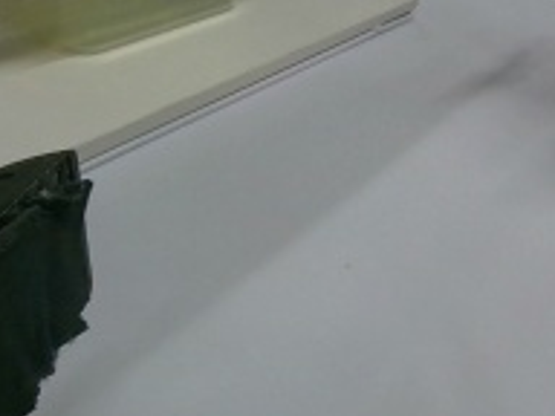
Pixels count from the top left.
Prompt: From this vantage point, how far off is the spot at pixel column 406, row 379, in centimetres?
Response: 20.5 cm

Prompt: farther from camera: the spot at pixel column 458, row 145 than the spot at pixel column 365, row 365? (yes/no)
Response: yes

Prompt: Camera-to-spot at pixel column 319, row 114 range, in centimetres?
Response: 32.9 cm

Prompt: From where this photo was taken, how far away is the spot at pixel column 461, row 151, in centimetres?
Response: 31.9 cm

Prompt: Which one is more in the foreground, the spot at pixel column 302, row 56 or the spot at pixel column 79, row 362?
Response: the spot at pixel column 79, row 362

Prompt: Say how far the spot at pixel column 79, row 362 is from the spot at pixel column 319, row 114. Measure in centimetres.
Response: 18.2 cm

